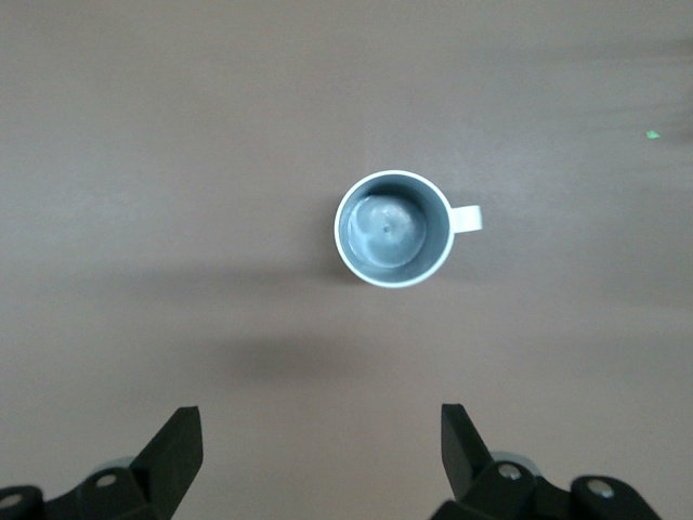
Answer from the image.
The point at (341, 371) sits 39.7 cm from the camera.
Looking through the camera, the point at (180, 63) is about 38.7 cm away.
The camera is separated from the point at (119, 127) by 39.5 cm.
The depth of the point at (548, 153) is 37.0 cm.
